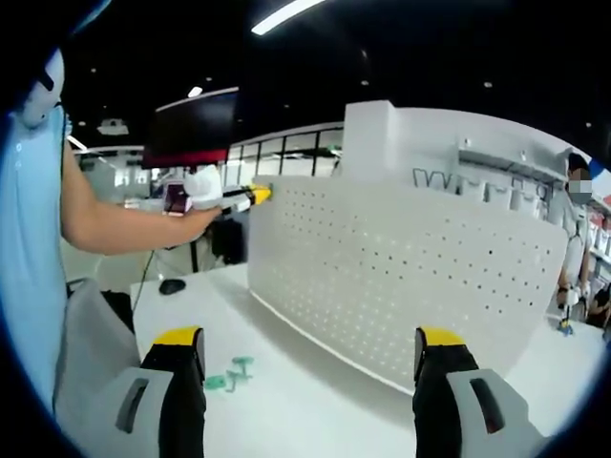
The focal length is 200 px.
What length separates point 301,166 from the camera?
4358 millimetres

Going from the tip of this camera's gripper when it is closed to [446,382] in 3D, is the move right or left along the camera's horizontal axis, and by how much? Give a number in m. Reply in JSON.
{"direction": "right", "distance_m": 0.039}

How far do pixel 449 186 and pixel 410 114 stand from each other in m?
1.168

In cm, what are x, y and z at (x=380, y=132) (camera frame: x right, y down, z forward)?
(97.8, -143.1, 240.1)

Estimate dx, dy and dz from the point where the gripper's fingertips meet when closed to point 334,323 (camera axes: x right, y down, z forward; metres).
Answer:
(0.042, 0.129, 0.266)

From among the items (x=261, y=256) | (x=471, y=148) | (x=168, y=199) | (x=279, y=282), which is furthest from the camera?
(x=471, y=148)

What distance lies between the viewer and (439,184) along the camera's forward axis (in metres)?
2.177

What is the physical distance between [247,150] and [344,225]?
5752mm

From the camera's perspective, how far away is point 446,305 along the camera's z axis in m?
0.241

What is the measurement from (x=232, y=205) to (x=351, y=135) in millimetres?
2816

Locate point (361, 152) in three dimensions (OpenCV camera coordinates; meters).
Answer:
(0.738, -1.190, 2.634)

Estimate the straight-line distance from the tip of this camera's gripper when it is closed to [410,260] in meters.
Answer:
0.210

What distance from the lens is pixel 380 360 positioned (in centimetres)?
32.2

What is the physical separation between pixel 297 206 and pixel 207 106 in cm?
68.4

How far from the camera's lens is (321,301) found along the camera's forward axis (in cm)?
41.3

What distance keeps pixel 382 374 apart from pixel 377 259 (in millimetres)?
244

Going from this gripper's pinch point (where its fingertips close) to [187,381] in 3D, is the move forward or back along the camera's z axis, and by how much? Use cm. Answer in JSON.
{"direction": "back", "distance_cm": 7.1}

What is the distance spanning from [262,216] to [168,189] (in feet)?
2.472

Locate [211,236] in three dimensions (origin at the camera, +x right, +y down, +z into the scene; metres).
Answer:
(-1.429, 0.002, 2.718)

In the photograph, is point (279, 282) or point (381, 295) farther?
point (279, 282)

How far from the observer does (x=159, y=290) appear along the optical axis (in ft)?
1.616

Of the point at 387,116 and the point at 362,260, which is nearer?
the point at 362,260

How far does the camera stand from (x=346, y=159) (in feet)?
9.191

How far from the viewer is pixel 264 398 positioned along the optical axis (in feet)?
0.861

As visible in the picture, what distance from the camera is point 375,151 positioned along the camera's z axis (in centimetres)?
249.3

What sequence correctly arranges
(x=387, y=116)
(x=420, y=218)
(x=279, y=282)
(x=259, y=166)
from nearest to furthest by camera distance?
(x=420, y=218) → (x=279, y=282) → (x=387, y=116) → (x=259, y=166)

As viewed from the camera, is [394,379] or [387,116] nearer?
[394,379]
